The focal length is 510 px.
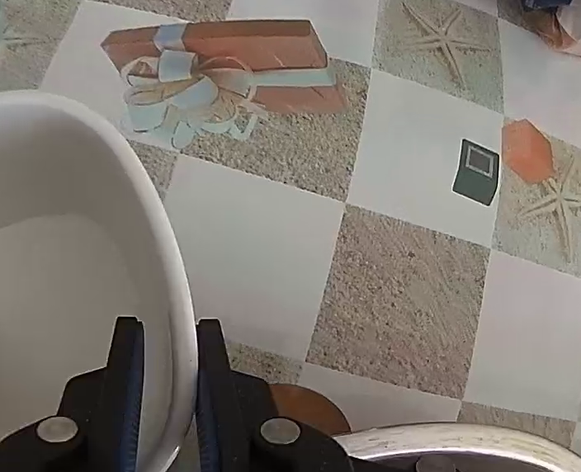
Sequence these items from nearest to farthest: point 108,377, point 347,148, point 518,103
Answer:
point 108,377 → point 347,148 → point 518,103

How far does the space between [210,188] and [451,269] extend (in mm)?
101

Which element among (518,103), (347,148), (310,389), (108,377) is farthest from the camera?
(518,103)

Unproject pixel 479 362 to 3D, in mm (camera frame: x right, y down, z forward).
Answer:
(78, 50, 191)

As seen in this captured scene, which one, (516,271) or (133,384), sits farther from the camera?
(516,271)

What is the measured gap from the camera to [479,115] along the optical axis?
21.5cm

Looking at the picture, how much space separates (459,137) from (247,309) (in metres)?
0.116

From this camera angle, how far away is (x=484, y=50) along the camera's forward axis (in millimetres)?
226

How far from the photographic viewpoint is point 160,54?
19.8 centimetres

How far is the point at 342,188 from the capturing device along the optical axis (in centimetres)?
19.7

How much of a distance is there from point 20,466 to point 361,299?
0.142 metres

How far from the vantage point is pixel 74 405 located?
0.085m

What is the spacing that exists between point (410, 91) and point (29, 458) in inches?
7.81

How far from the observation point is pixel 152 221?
10.8cm

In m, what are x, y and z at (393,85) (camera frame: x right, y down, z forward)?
(0.047, -0.063, 0.211)

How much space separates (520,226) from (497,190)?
0.74 inches

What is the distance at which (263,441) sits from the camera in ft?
0.263

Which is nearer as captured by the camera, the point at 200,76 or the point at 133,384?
the point at 133,384

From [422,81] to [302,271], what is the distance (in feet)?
0.333

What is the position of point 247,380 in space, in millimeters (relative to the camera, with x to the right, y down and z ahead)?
(-8, 29, 100)

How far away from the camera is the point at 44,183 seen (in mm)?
139

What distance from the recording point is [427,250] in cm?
19.7

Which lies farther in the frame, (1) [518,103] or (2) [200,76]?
(1) [518,103]
